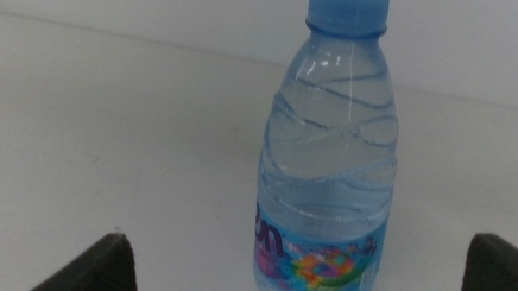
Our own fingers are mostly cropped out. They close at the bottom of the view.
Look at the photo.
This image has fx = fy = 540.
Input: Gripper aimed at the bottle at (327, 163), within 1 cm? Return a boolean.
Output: false
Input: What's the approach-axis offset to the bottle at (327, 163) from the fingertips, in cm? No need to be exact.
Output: 10 cm
